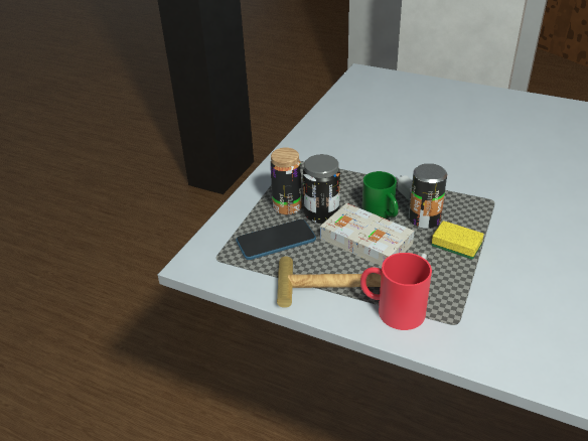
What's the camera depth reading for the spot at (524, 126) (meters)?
approximately 1.61 metres

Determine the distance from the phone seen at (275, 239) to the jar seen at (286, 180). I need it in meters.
approximately 0.12 metres

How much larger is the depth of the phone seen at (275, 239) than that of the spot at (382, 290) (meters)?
approximately 0.21 metres

